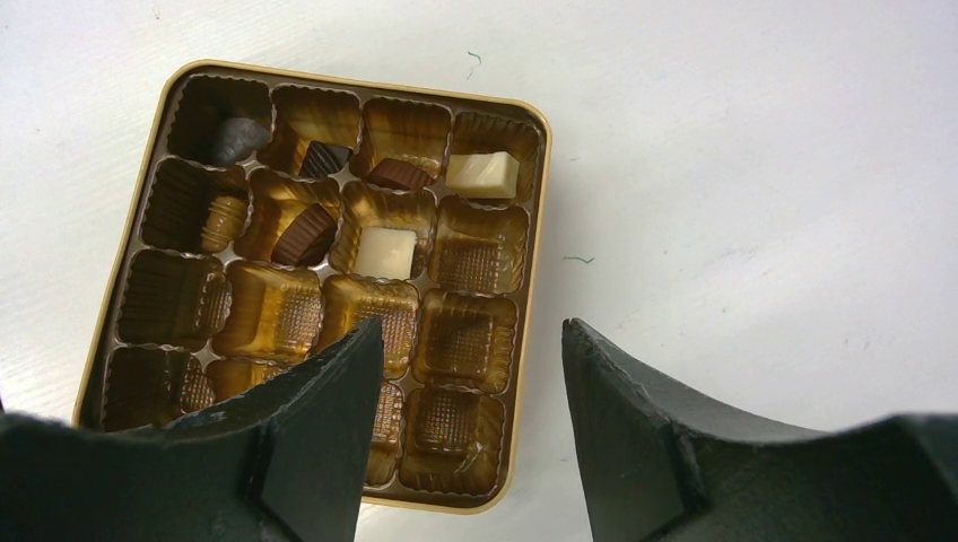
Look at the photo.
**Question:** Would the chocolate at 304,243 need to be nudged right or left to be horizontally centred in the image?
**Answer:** right

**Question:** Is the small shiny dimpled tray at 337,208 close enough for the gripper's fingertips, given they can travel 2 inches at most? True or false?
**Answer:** False.

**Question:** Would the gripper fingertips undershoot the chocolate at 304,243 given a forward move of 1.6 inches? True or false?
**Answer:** True.

